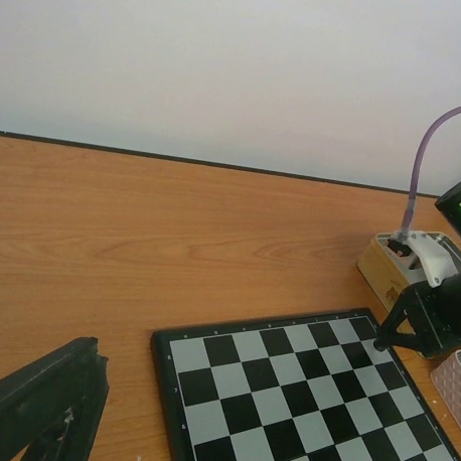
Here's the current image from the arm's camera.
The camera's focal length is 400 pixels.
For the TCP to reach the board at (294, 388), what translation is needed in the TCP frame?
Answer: right 0.7 cm, down 24.0 cm, forward 21.1 cm
